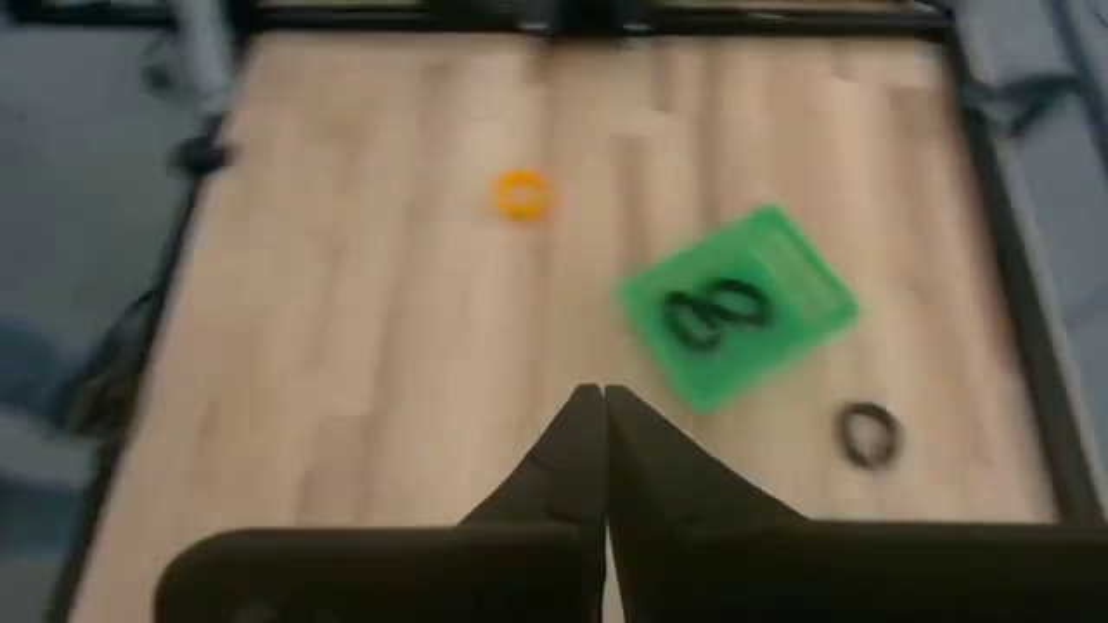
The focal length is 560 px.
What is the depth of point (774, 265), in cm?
47.5
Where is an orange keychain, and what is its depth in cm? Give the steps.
Position in the image: (525, 180)
Edges: (496, 194), (549, 194)
Apparent size = 549 − 496 = 53 px
Actual size ≈ 5.0 cm
Depth = focal length × actual size / apparent size = 560 × 5.0 / 53 = 52.8 cm
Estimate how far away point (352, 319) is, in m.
0.487
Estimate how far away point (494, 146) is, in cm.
54.6
